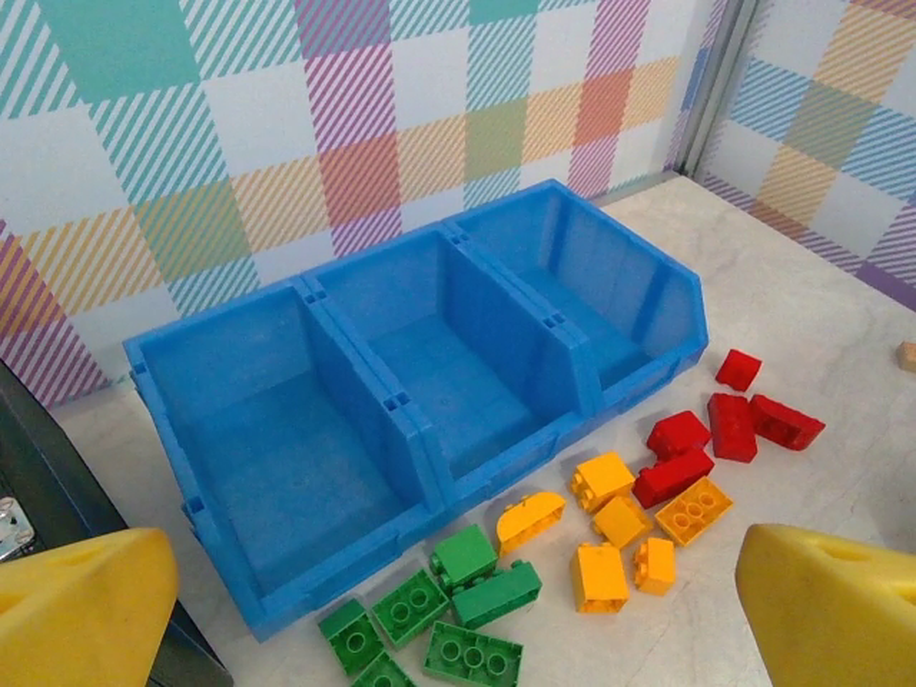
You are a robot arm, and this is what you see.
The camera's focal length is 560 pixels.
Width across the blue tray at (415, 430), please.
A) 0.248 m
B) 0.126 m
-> A
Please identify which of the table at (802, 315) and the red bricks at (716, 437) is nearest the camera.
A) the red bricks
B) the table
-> A
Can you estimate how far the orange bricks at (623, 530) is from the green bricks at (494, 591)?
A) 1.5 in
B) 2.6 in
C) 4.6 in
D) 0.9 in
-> C
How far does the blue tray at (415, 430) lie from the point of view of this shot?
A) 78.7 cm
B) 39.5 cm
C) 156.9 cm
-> B
